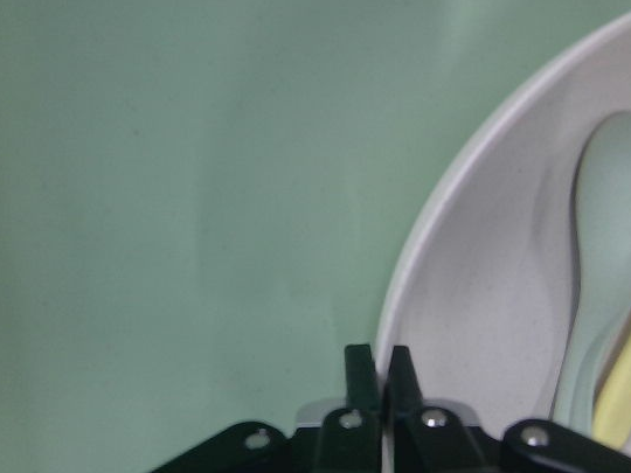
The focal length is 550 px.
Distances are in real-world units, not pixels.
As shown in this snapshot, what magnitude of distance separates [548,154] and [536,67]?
0.098 ft

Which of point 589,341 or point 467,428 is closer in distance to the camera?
point 467,428

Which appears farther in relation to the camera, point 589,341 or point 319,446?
point 589,341

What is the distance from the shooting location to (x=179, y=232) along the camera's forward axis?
14.2 cm

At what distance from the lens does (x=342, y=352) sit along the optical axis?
6.76 inches

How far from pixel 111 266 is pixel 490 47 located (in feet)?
0.406

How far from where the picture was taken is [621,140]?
0.524ft

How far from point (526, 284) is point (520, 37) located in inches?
3.04

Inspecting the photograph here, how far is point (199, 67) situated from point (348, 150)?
0.046 metres

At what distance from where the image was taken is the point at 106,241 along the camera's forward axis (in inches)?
5.35

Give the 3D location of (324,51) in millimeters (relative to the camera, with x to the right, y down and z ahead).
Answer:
(2, -48, 144)

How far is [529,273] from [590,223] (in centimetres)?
2.4

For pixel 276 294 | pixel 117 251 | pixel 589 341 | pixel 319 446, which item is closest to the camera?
pixel 319 446

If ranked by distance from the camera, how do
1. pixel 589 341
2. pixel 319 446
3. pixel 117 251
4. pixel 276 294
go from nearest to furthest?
pixel 319 446 < pixel 117 251 < pixel 276 294 < pixel 589 341

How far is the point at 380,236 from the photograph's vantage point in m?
0.166

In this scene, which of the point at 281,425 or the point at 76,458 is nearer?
the point at 76,458

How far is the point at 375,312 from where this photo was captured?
17.3cm

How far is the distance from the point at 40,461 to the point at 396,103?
0.448ft

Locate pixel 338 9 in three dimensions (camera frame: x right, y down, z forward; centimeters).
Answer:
(0.6, -5.9, 14.3)

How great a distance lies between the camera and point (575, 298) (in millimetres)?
181

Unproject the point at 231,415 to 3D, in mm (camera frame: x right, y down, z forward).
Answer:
(-25, 53, 162)

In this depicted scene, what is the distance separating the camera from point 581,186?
0.164m

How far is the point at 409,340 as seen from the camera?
6.44 inches
